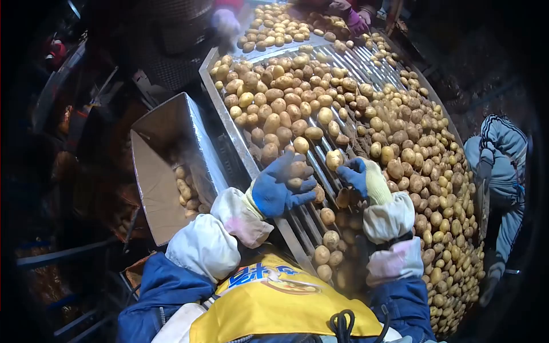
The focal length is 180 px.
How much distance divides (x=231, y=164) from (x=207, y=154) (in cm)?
28.5

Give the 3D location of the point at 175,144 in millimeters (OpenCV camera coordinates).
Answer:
(-393, -125, 640)

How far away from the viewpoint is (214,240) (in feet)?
0.883

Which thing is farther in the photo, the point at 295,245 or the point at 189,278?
the point at 295,245

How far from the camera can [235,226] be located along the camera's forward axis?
0.925 ft

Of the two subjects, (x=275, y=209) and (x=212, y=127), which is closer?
(x=275, y=209)

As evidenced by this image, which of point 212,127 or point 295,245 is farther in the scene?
point 212,127

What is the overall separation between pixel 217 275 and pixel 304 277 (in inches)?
6.29

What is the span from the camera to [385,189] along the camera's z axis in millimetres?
308

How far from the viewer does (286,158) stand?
335 mm

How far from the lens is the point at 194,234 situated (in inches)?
10.55

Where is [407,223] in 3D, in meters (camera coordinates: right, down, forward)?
(0.249, 0.089, 0.244)

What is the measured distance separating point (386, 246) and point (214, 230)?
32.6 centimetres

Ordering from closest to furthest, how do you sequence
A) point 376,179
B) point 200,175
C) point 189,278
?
point 189,278
point 376,179
point 200,175

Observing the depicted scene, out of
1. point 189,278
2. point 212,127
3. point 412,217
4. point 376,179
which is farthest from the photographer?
point 212,127

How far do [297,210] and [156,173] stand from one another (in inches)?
19.82

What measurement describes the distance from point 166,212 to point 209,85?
0.435 meters

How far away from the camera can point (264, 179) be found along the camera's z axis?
31.8cm

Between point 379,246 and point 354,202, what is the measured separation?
0.185m

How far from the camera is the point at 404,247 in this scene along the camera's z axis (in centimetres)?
23.0

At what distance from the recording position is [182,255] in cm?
24.2

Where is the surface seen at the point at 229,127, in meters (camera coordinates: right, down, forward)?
(-0.107, -0.122, 0.431)

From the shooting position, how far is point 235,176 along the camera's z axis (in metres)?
0.734
